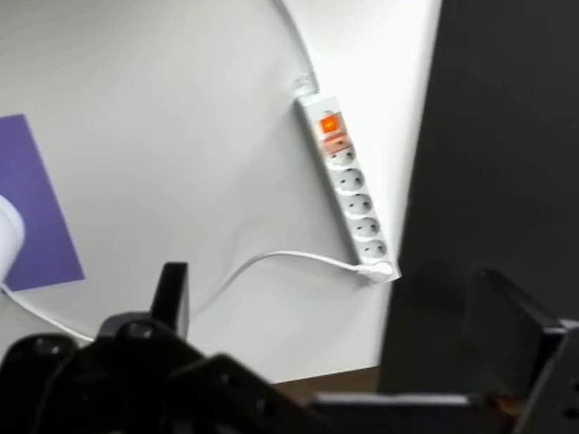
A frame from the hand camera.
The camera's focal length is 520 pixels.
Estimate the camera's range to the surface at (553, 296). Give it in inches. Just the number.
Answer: 38.3
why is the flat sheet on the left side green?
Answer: It isn't green, the flat sheet on the left is purple.
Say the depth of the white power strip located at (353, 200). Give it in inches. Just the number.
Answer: 29.5
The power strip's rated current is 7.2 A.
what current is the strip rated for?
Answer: The strip is rated for 7.2 A.
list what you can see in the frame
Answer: power strip, plug, white cables, purple sheet, white object at left edge, pale surface, black gripper parts
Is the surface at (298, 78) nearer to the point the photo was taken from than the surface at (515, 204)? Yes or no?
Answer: yes
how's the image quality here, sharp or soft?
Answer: a bit soft and blurry
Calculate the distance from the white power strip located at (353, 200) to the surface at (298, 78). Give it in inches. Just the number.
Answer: 7.5
